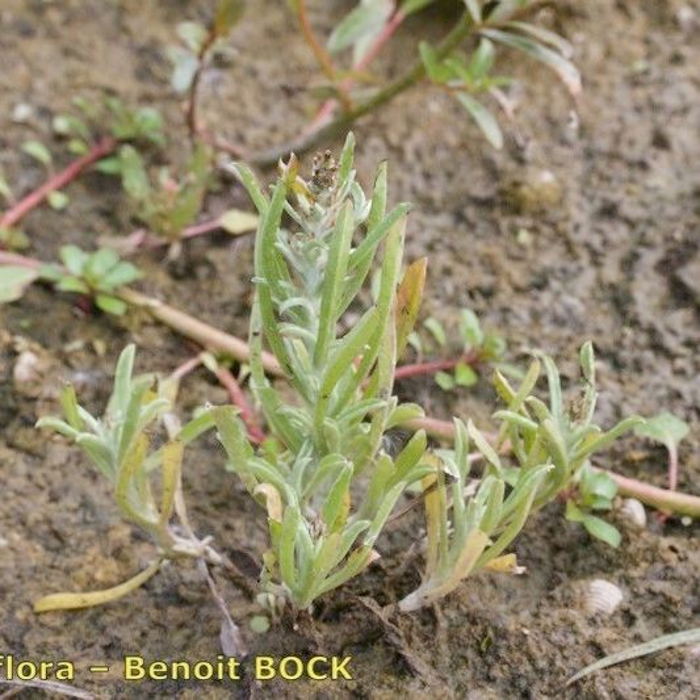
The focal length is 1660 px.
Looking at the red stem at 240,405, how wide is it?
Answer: around 0.003 meters
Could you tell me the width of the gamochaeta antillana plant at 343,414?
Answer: around 0.111 meters
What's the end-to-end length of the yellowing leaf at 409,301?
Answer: around 0.021 meters
